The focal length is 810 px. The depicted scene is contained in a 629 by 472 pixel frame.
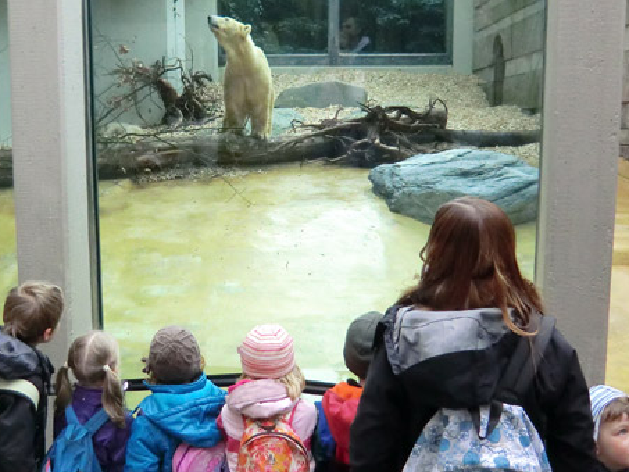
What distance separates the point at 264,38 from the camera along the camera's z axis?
3536mm

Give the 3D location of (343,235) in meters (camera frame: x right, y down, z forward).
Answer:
(0.12, -0.01, 3.66)

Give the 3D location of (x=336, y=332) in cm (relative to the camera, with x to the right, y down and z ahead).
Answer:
(9, 42, 368)

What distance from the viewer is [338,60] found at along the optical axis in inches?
140

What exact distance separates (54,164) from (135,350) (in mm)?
983

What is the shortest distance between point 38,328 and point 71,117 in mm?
1244

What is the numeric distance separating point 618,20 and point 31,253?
2.41m

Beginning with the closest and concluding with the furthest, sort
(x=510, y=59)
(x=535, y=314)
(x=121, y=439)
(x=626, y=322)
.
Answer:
(x=535, y=314) → (x=121, y=439) → (x=510, y=59) → (x=626, y=322)

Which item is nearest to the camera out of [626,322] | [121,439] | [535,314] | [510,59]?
[535,314]

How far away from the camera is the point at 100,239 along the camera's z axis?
3642mm

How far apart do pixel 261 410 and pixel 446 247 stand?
2.22ft

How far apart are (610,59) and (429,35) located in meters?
0.88

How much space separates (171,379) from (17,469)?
51 centimetres

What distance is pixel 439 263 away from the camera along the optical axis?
1668 millimetres

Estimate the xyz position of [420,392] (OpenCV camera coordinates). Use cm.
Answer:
(20, 30, 162)

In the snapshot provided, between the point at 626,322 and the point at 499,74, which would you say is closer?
the point at 499,74

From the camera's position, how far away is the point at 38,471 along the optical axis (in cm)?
232

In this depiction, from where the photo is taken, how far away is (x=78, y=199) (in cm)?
340

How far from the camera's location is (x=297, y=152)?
370 cm

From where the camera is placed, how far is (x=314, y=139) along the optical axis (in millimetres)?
3697

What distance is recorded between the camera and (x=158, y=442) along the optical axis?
2.21 meters

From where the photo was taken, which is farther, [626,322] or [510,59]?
[626,322]

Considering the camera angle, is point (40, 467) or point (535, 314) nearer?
point (535, 314)
